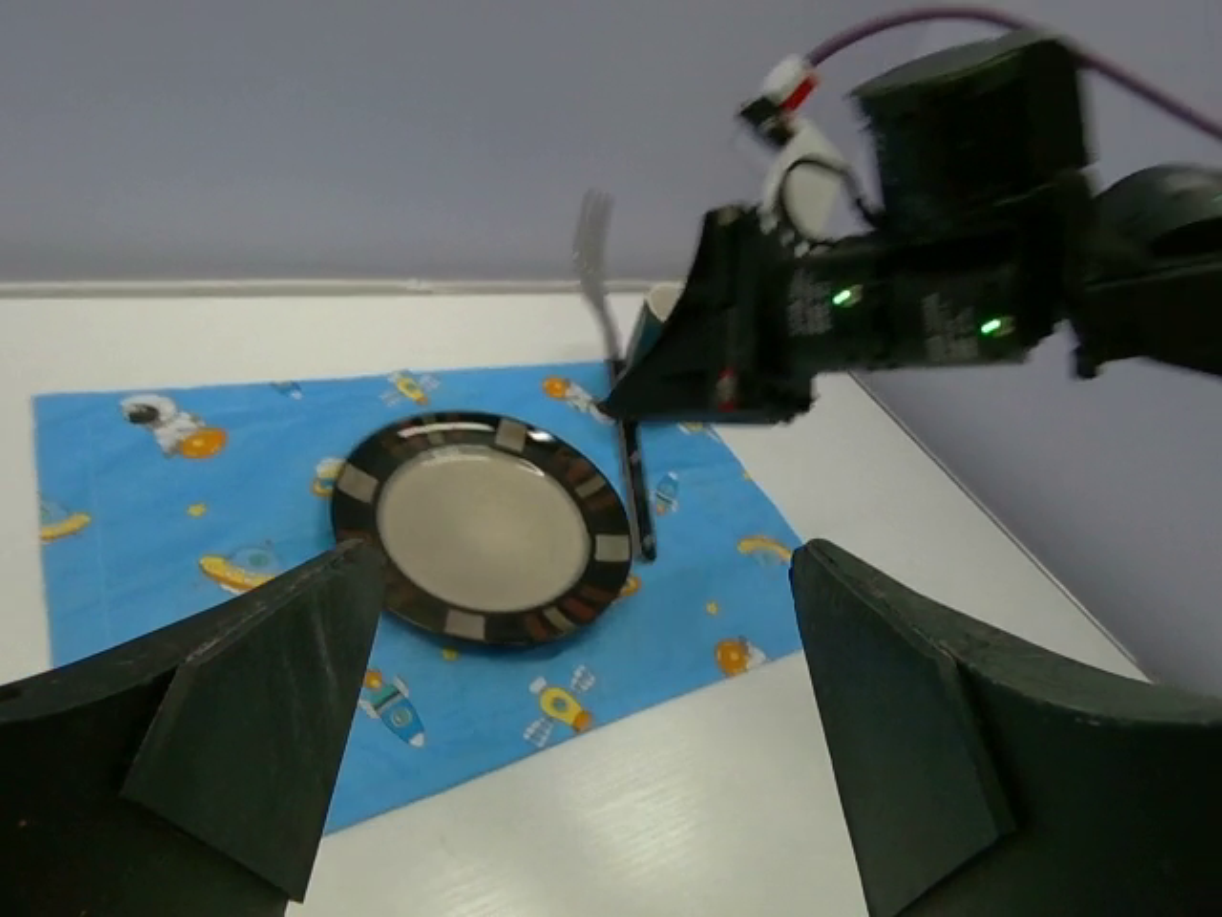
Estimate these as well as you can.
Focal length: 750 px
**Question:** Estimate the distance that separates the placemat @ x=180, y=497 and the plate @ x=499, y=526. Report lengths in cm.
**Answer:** 21.7 centimetres

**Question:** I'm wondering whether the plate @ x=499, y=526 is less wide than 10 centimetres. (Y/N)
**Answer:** N

